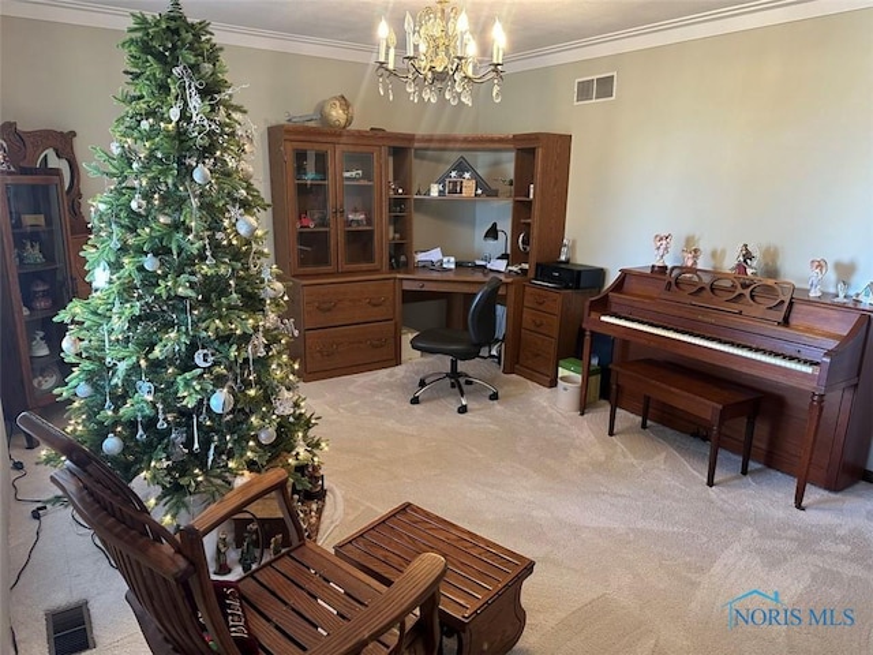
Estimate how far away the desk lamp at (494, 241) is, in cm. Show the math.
Edges: (493, 221), (497, 258)
Actual span ≈ 29.8 cm
Apparent span = √((497 − 493)² + (258 − 221)²) = 37 px
Focal length ≈ 580 px
Distance from the camera = focal length × actual span / apparent span = 580 × 29.8 / 37 = 467.1 cm
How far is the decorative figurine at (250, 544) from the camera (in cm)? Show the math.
Edges: (250, 522), (247, 572)
Actual span ≈ 19.4 cm
Apparent span = √((250 − 247)² + (572 − 522)²) = 50 px
Distance from the camera = focal length × actual span / apparent span = 580 × 19.4 / 50 = 225.0 cm
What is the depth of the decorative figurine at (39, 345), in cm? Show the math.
Edges: (39, 330), (39, 357)
Actual span ≈ 15.3 cm
Apparent span = 357 − 330 = 27 px
Distance from the camera = focal length × actual span / apparent span = 580 × 15.3 / 27 = 328.7 cm
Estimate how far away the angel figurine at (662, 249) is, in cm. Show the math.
Edges: (664, 233), (663, 270)
Actual span ≈ 23.1 cm
Apparent span = √((664 − 663)² + (270 − 233)²) = 37 px
Distance from the camera = focal length × actual span / apparent span = 580 × 23.1 / 37 = 362.1 cm
